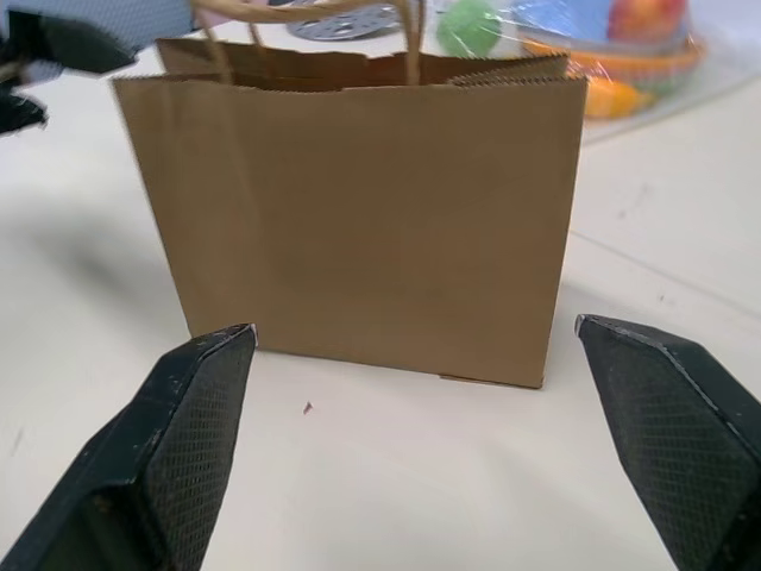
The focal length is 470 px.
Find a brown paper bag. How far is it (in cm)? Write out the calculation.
Position in the image: (358, 213)
Edges: (134, 145), (570, 209)
Size in pixels = sqrt((570 - 134)^2 + (209 - 145)^2) = 441 px
True size: about 19.0 cm
Depth = focal length * true size / size in pixels = 470 * 19.0 / 441 = 20.2 cm
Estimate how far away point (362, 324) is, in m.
0.237
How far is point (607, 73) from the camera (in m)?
0.436
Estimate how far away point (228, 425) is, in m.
0.083
